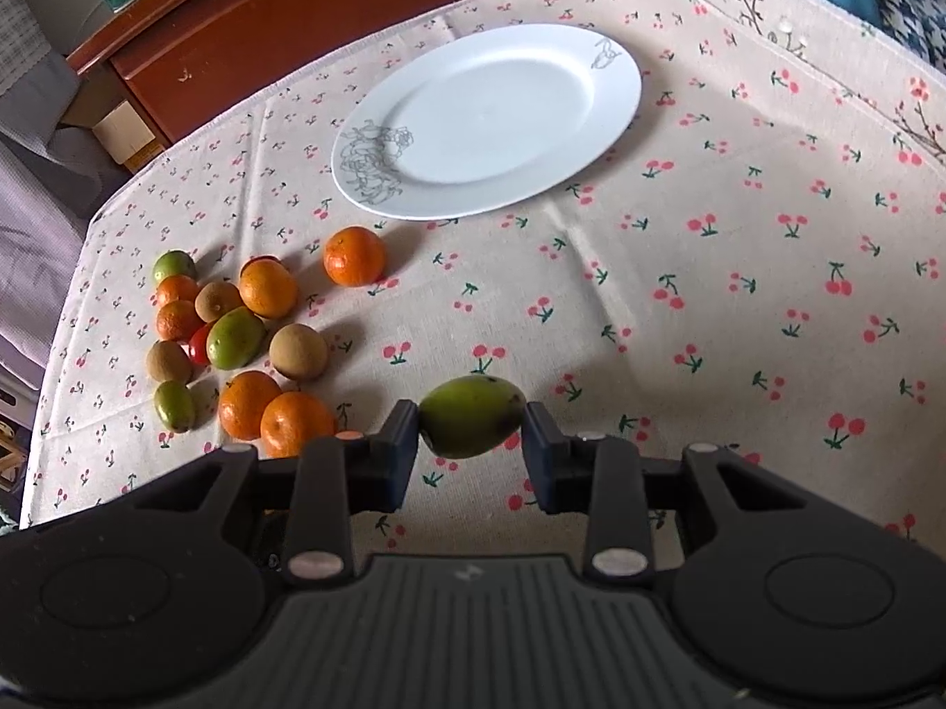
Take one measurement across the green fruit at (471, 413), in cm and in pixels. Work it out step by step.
Physical size ≈ 2.2 cm
Edge pixels: (460, 377), (485, 453)
Apparent size = √((485 − 460)² + (453 − 377)²) = 80 px
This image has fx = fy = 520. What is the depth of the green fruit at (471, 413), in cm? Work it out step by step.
Distance = focal length × physical size ÷ apparent size = 520 × 2.2 ÷ 80 = 14.3 cm
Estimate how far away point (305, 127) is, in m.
0.399
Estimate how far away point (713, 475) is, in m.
0.075
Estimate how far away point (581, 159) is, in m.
0.253
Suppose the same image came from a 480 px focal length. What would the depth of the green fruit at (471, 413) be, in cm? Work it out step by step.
Distance = focal length × physical size ÷ apparent size = 480 × 2.2 ÷ 80 = 13.2 cm
